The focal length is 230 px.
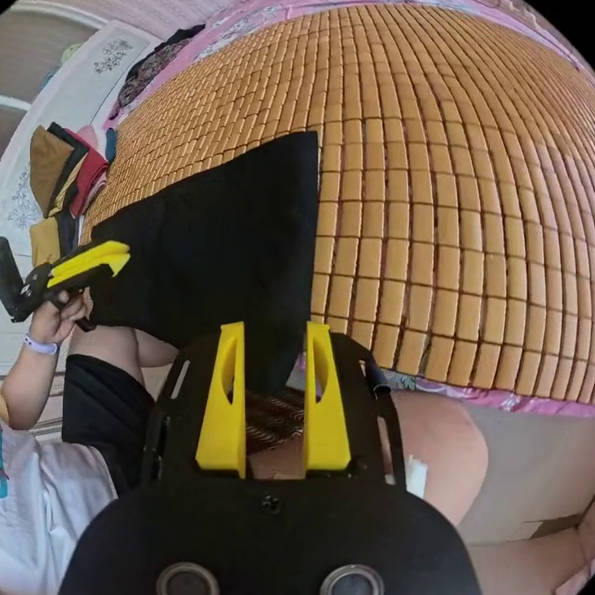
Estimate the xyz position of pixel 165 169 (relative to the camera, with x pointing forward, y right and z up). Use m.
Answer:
(0.401, -0.273, 0.283)

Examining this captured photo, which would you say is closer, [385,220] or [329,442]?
[329,442]

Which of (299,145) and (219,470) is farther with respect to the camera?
(299,145)

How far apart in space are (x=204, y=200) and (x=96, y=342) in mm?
386

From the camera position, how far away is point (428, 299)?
0.626 feet

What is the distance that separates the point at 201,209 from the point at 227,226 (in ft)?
0.196

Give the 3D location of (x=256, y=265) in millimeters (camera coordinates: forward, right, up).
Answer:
(254, -46, 37)

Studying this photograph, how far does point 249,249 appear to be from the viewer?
0.853ft

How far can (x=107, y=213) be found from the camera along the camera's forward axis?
523mm

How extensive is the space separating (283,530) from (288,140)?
1.064 feet

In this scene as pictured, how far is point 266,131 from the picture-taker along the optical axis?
0.298 meters

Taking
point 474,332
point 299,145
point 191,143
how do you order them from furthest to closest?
point 191,143, point 299,145, point 474,332

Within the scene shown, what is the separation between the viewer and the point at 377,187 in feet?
0.724

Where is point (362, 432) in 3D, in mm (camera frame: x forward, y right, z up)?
(63, 22, -42)

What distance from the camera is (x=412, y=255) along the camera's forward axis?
201mm

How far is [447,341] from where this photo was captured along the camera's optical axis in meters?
0.180

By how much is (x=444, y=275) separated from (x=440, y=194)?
0.271 feet

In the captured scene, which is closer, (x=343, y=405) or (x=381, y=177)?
(x=343, y=405)

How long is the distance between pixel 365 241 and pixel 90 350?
21.32 inches

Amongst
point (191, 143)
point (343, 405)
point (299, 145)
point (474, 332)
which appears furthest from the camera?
point (191, 143)

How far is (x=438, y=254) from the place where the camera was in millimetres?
191

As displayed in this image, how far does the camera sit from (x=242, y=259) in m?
0.263

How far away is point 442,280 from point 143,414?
518 mm
